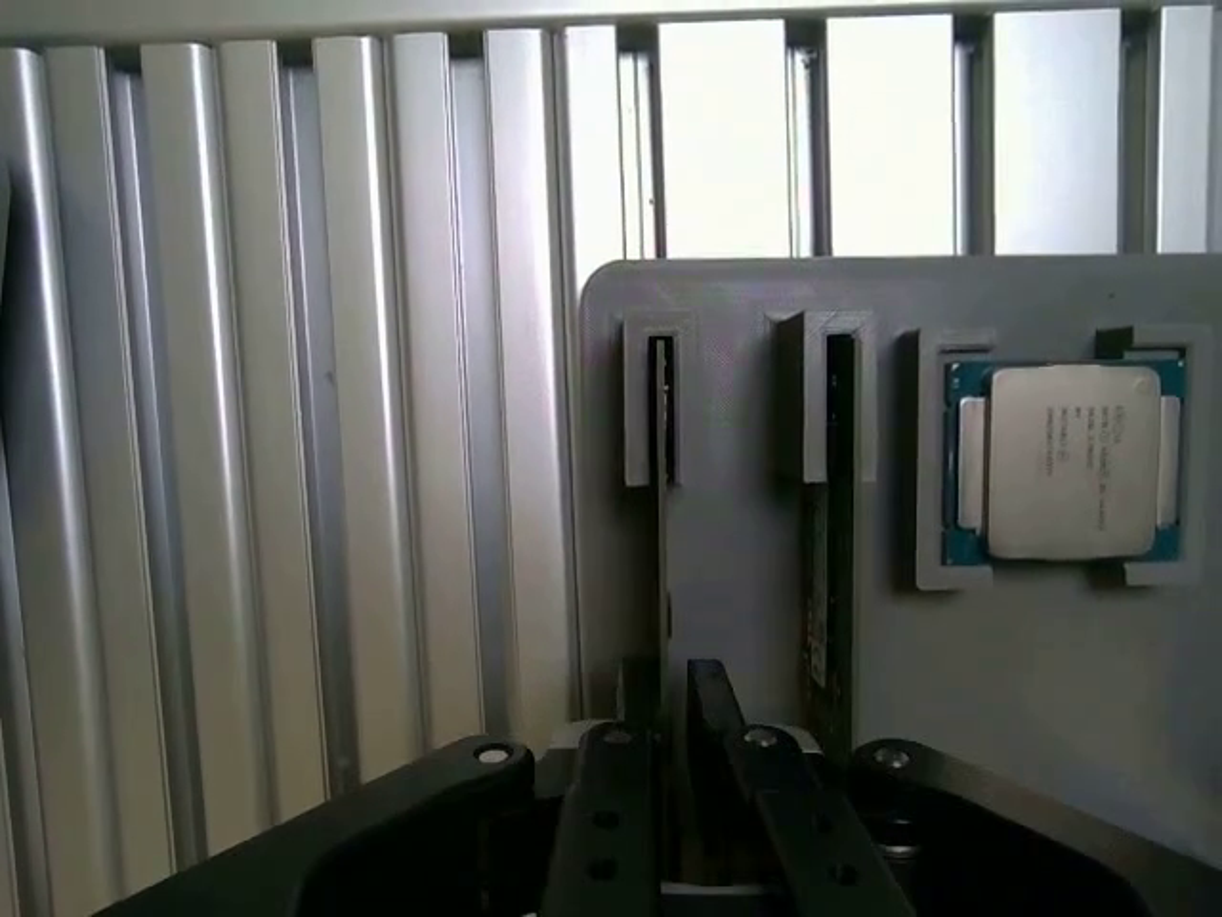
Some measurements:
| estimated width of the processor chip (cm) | 3.8 |
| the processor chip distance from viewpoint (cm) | 16.1 |
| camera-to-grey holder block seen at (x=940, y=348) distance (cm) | 16.3 |
